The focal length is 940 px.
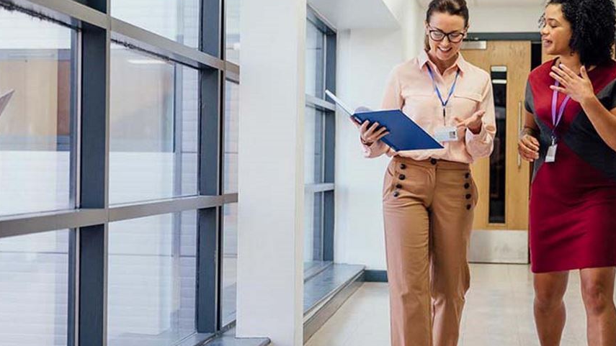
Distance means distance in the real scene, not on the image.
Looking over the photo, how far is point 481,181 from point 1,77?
815cm

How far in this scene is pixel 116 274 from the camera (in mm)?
3221

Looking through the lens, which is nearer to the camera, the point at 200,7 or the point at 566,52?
the point at 566,52

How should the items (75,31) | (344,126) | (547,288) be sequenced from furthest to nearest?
1. (344,126)
2. (547,288)
3. (75,31)

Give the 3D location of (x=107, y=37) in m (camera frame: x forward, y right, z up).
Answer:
(2.84, -0.60, 0.41)

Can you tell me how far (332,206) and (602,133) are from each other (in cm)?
507

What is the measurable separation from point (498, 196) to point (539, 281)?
683cm

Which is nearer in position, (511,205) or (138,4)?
(138,4)

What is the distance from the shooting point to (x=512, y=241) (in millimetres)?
9858

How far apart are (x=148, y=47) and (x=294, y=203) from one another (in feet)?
3.00

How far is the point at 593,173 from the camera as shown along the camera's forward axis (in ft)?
10.2

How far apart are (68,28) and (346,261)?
5437 millimetres

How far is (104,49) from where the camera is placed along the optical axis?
283 cm

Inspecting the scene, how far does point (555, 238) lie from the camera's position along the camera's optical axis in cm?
323

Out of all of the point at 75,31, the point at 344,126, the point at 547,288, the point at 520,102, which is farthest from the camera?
the point at 520,102

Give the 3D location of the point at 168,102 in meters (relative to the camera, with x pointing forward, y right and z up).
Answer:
(3.82, -0.56, 0.29)

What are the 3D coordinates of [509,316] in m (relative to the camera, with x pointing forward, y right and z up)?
(5.84, 1.26, -0.90)

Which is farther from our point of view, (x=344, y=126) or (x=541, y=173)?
(x=344, y=126)

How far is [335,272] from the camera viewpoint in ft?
23.7

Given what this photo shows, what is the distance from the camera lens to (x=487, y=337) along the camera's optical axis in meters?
5.09

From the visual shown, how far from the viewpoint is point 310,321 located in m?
5.03

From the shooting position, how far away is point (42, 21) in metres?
2.57

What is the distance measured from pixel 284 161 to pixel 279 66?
1.30 ft
